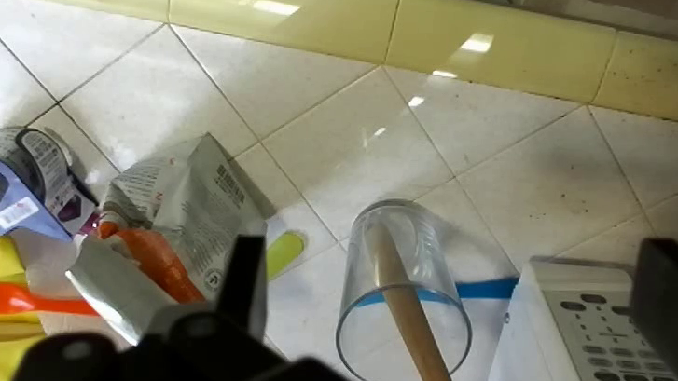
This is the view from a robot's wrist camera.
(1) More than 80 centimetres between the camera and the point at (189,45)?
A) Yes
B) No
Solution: B)
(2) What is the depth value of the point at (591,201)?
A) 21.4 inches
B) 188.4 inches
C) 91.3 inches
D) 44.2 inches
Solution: A)
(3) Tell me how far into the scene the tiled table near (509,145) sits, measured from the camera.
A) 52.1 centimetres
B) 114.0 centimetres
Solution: A)
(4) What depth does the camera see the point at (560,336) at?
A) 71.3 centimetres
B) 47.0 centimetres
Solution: B)
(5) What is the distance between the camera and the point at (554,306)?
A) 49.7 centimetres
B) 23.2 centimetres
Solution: A)
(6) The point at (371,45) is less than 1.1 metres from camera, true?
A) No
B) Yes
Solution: B)
